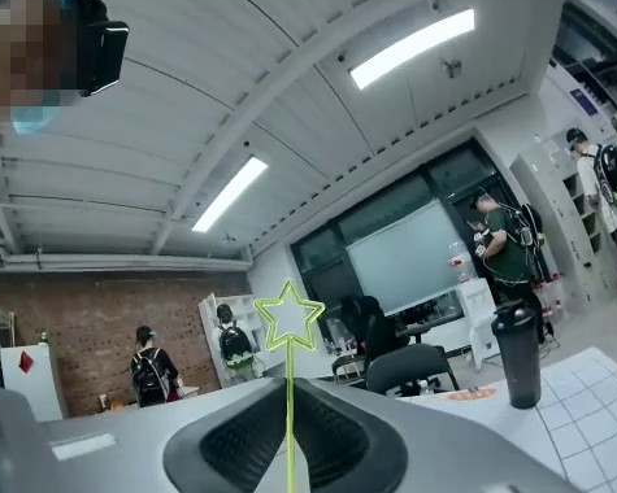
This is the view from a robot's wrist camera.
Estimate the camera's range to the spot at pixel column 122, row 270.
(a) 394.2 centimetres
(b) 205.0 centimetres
(b) 205.0 centimetres
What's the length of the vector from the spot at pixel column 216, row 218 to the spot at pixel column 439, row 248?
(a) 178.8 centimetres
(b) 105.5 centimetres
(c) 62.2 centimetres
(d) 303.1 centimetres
(d) 303.1 centimetres
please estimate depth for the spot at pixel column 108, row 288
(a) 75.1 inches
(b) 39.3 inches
(a) 75.1 inches
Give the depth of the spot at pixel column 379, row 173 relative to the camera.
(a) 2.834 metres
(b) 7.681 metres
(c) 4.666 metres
(a) 2.834 metres
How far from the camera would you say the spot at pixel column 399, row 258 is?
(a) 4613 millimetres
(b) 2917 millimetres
(b) 2917 millimetres
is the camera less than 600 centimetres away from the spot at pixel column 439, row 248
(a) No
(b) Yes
(b) Yes
